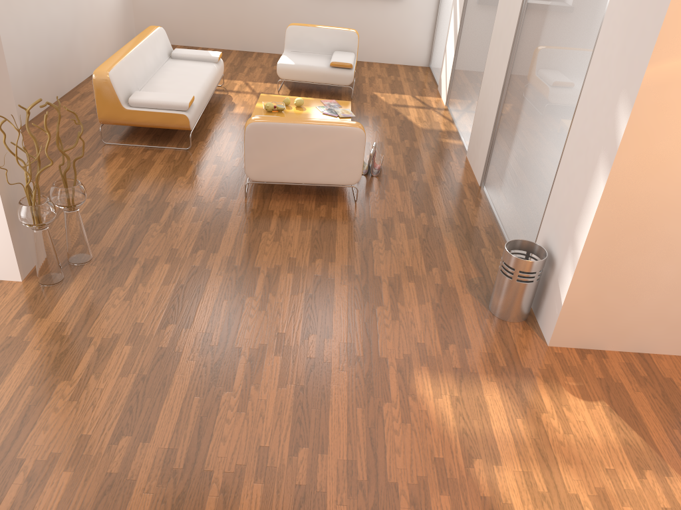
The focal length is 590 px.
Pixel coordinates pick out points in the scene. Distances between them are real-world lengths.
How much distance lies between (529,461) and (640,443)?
0.60 metres

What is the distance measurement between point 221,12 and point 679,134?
706 cm

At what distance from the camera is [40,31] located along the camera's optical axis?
5.79 metres

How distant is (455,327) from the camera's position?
3.53m

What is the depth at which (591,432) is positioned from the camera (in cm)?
291

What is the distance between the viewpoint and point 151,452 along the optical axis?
260 centimetres

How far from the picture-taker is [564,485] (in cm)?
263

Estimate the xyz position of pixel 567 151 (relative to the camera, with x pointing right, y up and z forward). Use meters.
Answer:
(1.30, 0.60, 3.38)

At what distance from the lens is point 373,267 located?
4001mm

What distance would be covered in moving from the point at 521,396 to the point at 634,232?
40.4 inches

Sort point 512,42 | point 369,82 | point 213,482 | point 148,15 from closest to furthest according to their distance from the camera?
point 213,482, point 512,42, point 369,82, point 148,15

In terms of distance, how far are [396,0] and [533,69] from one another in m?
4.68

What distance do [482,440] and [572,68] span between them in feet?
7.20

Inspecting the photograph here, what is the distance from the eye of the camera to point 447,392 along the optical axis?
3.06 metres

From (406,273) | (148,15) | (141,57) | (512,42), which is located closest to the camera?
(406,273)

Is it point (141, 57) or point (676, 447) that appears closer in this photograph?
point (676, 447)

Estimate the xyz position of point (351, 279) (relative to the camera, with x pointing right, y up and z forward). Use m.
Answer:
(0.07, -0.16, 3.86)

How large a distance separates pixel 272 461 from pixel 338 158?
2560 millimetres

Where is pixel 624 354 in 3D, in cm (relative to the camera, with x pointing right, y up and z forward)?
(166, -58, 344)

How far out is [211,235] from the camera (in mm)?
4188

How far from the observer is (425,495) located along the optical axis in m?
2.53

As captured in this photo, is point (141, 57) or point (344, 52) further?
point (344, 52)

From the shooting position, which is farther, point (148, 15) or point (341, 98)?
point (148, 15)
